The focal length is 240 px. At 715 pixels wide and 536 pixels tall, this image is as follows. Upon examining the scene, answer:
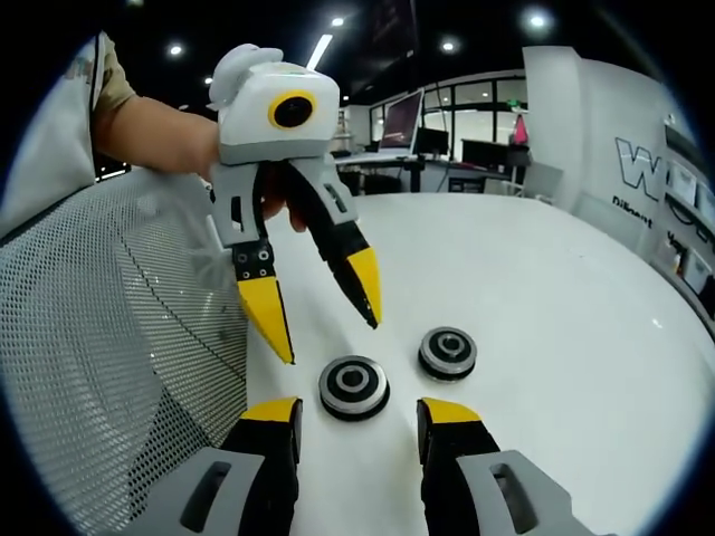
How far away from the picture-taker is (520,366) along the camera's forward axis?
0.501 ft

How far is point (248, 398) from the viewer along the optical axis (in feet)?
0.454

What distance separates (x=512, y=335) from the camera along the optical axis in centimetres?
18.3

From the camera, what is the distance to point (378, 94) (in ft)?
11.608

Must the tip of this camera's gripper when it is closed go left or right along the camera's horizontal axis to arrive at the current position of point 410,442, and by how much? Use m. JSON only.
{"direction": "right", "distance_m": 0.026}

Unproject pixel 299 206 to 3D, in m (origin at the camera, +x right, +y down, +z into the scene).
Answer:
(-0.043, -0.055, 0.158)

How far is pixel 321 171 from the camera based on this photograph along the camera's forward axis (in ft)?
0.490

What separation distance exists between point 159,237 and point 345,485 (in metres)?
0.320

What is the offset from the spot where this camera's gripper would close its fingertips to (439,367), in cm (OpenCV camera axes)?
(4.8, -0.6, 1.8)

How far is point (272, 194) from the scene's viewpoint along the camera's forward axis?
16.7 cm

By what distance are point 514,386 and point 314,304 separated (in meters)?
0.193

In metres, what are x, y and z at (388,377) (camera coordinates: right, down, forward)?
(0.020, 0.067, 0.157)

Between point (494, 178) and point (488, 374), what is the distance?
89.55 inches

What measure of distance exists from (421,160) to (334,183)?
67.5 cm

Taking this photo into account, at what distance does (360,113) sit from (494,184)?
3629mm

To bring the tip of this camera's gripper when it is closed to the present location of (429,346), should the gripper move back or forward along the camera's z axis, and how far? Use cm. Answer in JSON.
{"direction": "forward", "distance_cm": 3.1}

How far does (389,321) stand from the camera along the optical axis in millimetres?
207

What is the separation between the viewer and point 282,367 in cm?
16.3

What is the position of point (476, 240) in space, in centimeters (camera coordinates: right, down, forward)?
(19.8, -7.3, 36.4)

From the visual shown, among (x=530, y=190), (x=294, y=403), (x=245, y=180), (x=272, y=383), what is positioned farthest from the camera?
(x=530, y=190)

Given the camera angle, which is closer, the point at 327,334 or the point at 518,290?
the point at 327,334

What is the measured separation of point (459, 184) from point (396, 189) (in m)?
0.599

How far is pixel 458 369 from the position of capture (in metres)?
0.140

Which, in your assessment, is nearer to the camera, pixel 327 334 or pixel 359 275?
pixel 359 275

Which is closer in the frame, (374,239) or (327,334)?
(327,334)

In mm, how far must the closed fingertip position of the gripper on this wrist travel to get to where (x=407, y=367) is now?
49

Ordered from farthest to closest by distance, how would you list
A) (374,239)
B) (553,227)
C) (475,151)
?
(475,151)
(553,227)
(374,239)
